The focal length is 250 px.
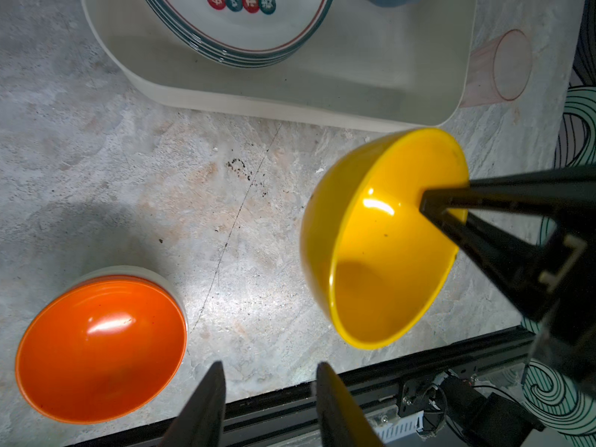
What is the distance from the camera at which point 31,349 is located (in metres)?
0.151

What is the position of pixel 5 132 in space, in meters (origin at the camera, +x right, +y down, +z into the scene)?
(-0.247, -0.073, 0.186)

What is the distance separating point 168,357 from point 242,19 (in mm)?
298

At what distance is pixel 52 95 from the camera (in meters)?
0.197

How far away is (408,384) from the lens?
0.451m

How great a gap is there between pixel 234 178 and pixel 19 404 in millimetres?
302

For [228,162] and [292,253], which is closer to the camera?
[228,162]

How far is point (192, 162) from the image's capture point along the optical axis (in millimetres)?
257

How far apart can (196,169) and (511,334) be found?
725 mm

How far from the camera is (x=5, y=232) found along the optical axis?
0.631ft

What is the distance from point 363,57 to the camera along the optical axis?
0.329 metres

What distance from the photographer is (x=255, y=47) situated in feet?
0.765

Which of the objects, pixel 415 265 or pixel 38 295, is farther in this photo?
pixel 38 295

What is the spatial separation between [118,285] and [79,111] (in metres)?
0.155

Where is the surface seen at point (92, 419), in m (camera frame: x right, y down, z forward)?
(-0.161, 0.144, 0.176)

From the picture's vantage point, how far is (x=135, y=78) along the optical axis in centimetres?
16.4

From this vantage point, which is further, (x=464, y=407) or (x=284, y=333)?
(x=464, y=407)
